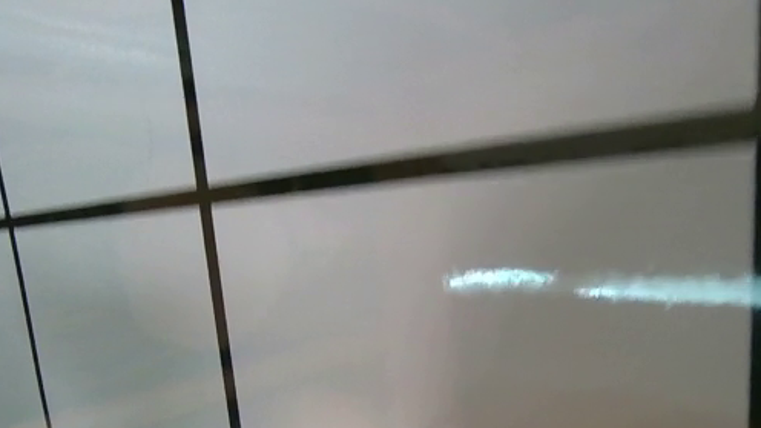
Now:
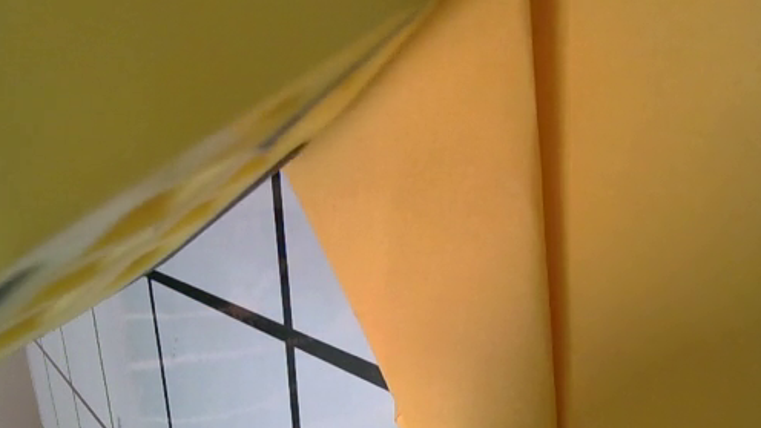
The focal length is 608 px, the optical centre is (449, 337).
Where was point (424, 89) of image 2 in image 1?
out of view
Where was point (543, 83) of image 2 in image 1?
out of view
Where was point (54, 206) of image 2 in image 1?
out of view
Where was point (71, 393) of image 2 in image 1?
out of view
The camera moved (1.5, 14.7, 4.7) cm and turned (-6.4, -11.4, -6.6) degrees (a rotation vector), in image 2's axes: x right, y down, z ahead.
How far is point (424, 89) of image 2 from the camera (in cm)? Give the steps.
In image 1: out of view, so can't triangulate
Estimated depth ≈ 7.4 cm
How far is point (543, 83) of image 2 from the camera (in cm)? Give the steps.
In image 1: out of view, so can't triangulate
Estimated depth ≈ 6.4 cm
